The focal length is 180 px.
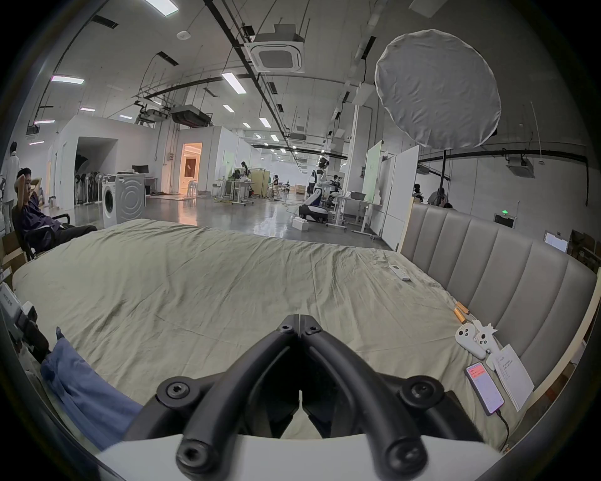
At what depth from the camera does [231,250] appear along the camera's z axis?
74.9 centimetres

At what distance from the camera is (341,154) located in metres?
6.813

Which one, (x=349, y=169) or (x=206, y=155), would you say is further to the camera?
(x=206, y=155)

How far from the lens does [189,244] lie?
726 mm

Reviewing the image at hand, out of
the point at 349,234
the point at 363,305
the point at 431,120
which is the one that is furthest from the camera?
the point at 349,234

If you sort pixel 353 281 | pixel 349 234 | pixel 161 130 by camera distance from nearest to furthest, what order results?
pixel 353 281 → pixel 349 234 → pixel 161 130

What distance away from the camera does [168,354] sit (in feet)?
0.743

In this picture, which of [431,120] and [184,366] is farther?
[431,120]

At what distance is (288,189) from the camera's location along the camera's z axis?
7.059 metres

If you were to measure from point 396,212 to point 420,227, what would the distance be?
216.2 cm

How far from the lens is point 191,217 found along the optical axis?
3333 mm

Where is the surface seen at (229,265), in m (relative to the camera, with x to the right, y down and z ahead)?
(-0.262, 0.090, 0.617)

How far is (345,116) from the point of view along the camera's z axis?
5.831 meters

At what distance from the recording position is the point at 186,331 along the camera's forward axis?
0.970 ft

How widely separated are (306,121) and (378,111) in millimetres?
3320

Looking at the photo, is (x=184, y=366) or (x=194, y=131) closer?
(x=184, y=366)

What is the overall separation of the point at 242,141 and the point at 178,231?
753.9 cm

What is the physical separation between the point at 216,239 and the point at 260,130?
7858mm

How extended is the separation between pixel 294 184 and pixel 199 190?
13.000 feet

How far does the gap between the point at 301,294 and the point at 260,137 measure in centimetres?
819.8

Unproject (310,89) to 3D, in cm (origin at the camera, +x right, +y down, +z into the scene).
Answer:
(37.2, -569.3, 509.3)

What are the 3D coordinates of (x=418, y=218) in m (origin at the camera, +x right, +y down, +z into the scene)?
(0.686, -0.131, 0.885)

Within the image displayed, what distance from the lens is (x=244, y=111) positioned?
20.036ft
